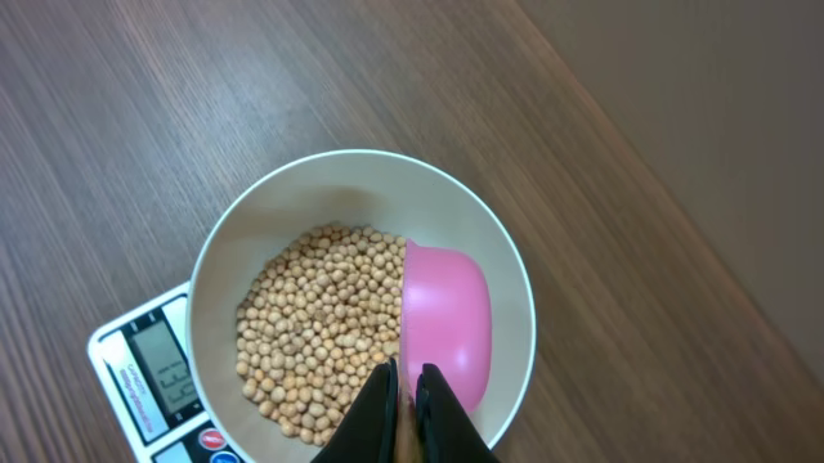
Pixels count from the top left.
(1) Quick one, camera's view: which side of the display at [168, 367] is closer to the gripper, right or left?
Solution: Right.
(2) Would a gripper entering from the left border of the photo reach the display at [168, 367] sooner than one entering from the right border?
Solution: Yes.
